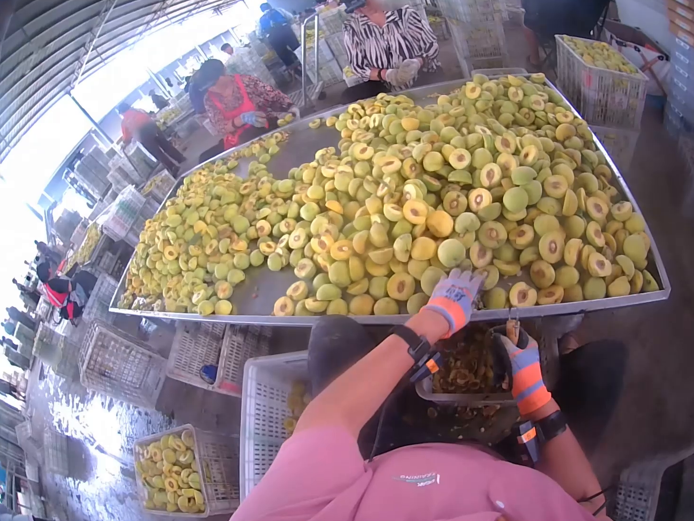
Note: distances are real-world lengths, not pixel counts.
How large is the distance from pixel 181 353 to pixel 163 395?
1.872 feet

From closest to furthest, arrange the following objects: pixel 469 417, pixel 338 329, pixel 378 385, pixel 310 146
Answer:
pixel 378 385
pixel 338 329
pixel 469 417
pixel 310 146

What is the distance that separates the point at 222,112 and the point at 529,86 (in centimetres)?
181.3

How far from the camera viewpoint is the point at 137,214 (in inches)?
104.69

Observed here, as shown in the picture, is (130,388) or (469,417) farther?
(130,388)

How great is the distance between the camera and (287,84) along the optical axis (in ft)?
13.396

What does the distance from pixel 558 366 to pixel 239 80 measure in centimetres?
222.4

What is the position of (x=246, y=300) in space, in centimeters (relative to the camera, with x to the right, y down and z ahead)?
(-32.0, 12.4, 88.4)

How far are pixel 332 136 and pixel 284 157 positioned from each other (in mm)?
258

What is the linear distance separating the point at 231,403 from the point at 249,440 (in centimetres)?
52.5

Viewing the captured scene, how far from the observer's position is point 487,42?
1506 millimetres

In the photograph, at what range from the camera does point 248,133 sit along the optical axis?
1.824m

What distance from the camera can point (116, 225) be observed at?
2.478 meters

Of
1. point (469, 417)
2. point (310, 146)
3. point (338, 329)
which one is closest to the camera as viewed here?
point (338, 329)

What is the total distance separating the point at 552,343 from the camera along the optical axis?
580 mm

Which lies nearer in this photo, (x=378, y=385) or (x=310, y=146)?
(x=378, y=385)

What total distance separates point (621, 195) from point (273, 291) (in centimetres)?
106.9

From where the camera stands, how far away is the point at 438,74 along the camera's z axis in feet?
5.235

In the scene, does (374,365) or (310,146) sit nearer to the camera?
(374,365)

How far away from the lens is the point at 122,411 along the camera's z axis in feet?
4.892

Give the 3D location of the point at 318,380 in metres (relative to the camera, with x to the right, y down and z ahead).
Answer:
(-0.054, 0.225, 0.517)

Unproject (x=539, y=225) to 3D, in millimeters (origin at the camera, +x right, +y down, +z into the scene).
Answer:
(419, -82, 536)

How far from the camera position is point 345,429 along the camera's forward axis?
334 millimetres
